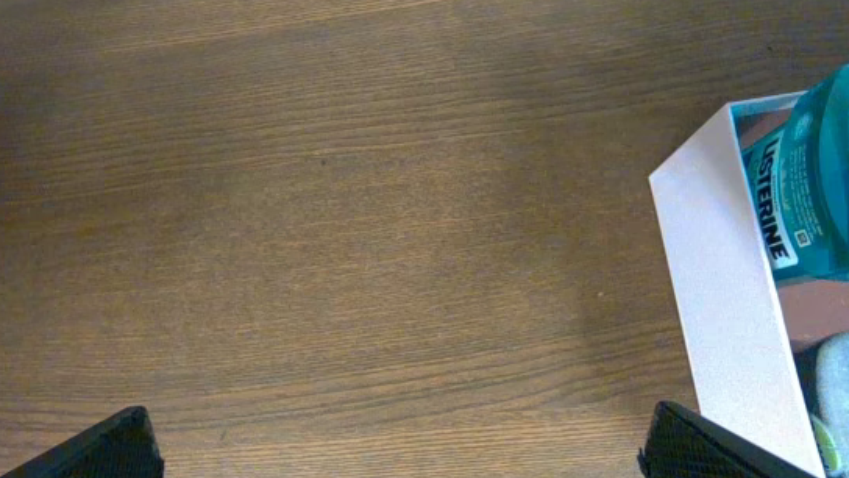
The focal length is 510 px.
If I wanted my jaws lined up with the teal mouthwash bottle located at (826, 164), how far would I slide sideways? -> Right 14.9 centimeters.
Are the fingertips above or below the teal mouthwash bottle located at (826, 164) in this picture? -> Below.
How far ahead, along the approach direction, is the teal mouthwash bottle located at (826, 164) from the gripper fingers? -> 10.2 centimeters.
